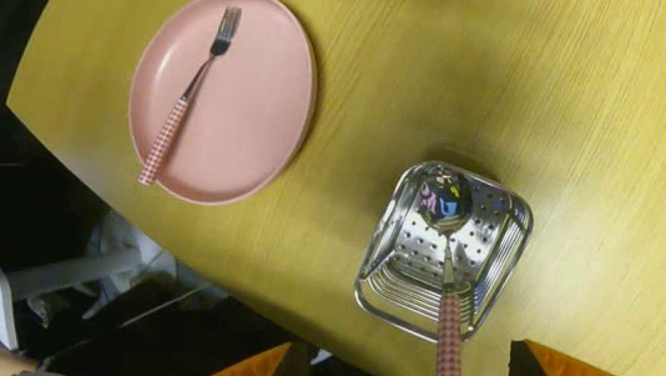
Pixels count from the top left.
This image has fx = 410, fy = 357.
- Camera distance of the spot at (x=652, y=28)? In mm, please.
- Around 232 mm.
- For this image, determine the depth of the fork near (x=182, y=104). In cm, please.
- Looks like 35.4 cm.
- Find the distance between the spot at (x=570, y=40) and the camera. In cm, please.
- It's 25.7 cm away.
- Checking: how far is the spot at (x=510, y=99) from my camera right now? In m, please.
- The spot at (x=510, y=99) sits about 0.274 m away.
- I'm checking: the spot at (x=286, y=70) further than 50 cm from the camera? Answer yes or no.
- no
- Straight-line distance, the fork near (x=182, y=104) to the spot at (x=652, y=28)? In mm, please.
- Somewhere around 416 mm.
